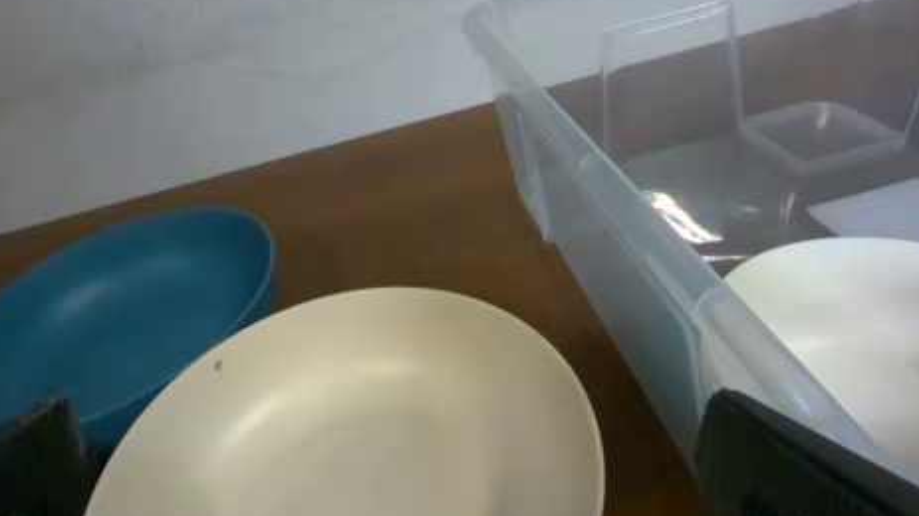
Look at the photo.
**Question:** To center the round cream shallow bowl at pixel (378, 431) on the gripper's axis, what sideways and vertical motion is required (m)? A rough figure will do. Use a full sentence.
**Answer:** In the tool frame, pointing the fingers straight at the round cream shallow bowl at pixel (378, 431) calls for a shift of 0.01 m to the left and 0.17 m down.

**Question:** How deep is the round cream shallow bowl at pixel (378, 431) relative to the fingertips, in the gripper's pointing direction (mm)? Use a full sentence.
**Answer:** The forward distance from the fingertips along the approach axis to the round cream shallow bowl at pixel (378, 431) is 161 mm.

